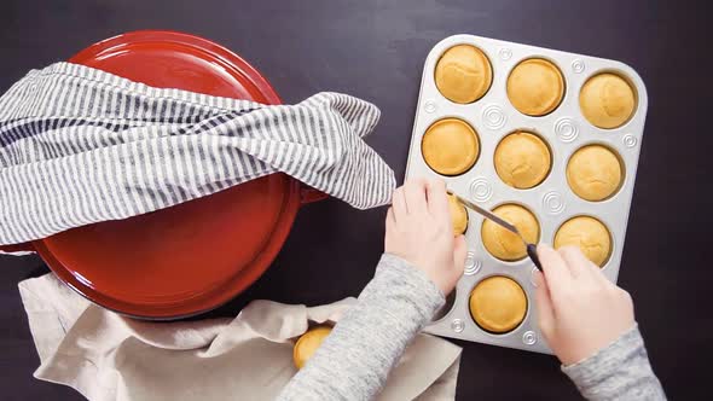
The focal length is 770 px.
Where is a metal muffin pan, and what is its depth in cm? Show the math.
Pixel: (537, 197)
Edges: (498, 344), (544, 50)
Size in the image = √((544 - 498)² + (344 - 50)²) = 298 px
Real size ≈ 34.0 cm
Distance from the camera = focal length · real size / size in the image = 770 · 34.0 / 298 = 87.9 cm
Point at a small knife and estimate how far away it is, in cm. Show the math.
Pixel: (504, 225)
Edges: (448, 191), (542, 265)
Size in the image = √((542 - 448)² + (265 - 191)²) = 120 px
Real size ≈ 12.1 cm
Distance from the camera = focal length · real size / size in the image = 770 · 12.1 / 120 = 77.6 cm
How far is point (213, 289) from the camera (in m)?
0.778
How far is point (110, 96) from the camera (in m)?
0.727
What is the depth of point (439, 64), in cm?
88.5
